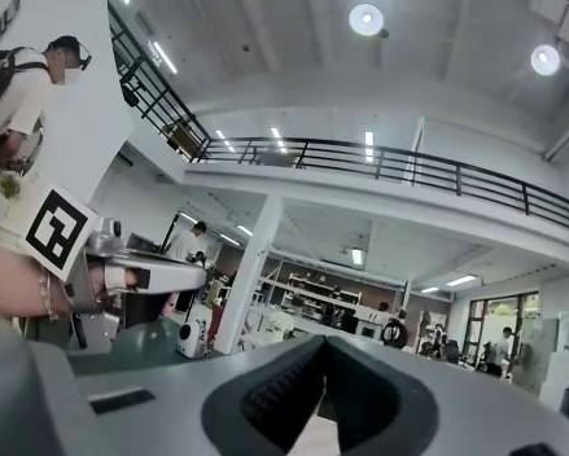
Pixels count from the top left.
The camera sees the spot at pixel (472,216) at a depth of 1.83 metres.
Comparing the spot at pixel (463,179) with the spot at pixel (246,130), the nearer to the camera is the spot at pixel (463,179).
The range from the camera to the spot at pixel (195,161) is 4.68 metres.
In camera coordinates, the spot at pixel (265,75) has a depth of 4.99 metres.
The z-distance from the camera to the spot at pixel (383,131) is 5.12 metres.
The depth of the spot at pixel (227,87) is 5.47 metres.
